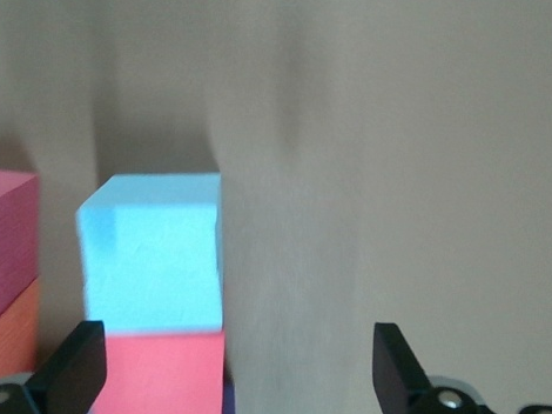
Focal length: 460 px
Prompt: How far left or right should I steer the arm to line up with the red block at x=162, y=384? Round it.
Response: left: 0.04 m

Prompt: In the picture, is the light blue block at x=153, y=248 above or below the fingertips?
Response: above

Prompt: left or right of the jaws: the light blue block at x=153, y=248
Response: left

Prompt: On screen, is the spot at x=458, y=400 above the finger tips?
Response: no

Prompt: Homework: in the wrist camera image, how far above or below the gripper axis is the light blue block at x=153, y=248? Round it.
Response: up: 0.03 m

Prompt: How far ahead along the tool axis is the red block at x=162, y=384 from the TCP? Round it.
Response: 0.04 m

